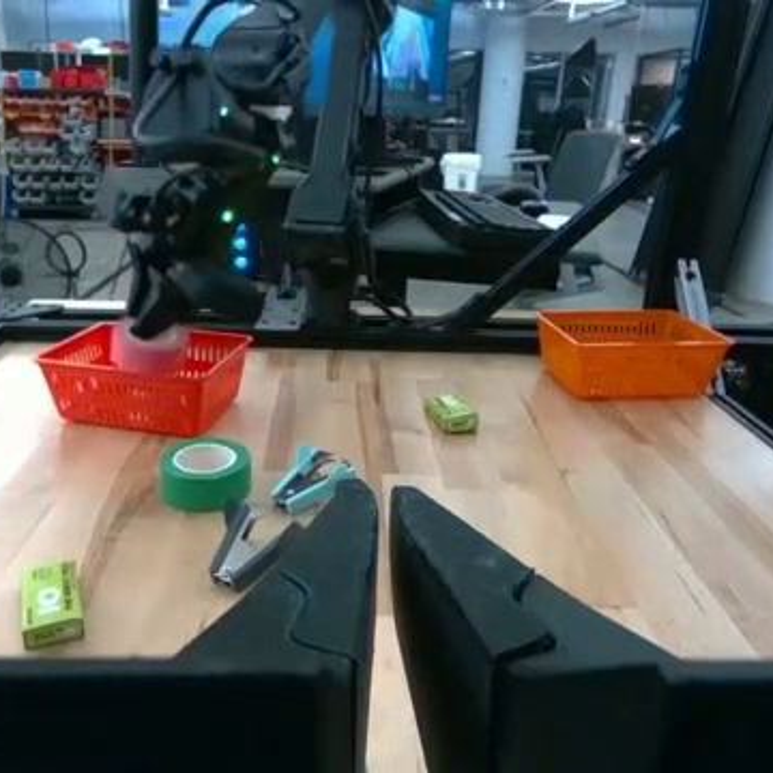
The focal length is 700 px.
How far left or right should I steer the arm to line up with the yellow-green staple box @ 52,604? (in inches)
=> Left: 5.6 in.
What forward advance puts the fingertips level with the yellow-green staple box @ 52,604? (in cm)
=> ~18.6 cm.
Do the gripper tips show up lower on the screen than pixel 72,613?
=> No.
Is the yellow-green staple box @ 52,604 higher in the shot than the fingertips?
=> No.
